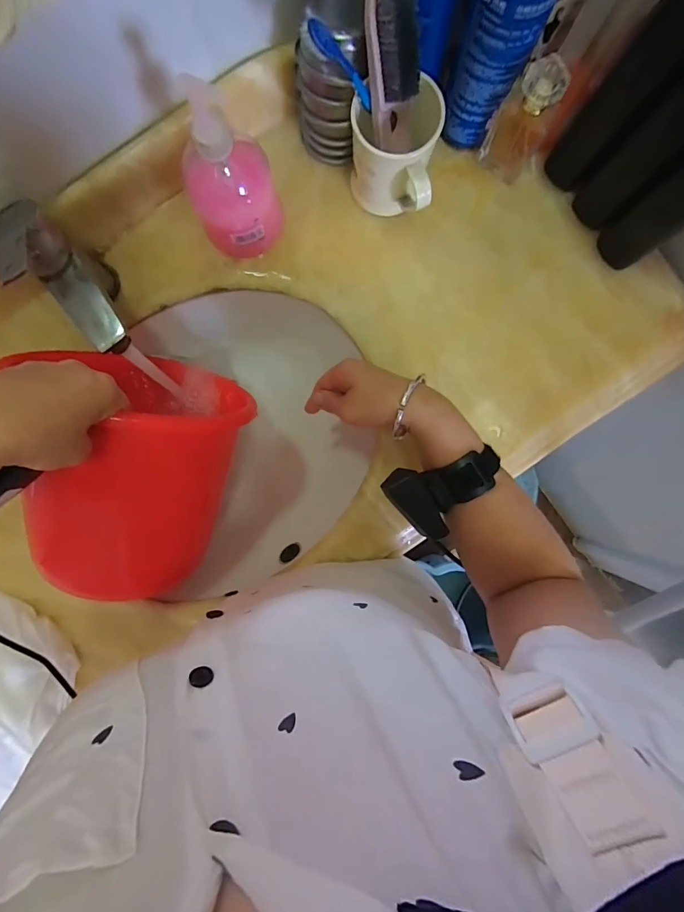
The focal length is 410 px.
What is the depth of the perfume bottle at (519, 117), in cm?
39.9
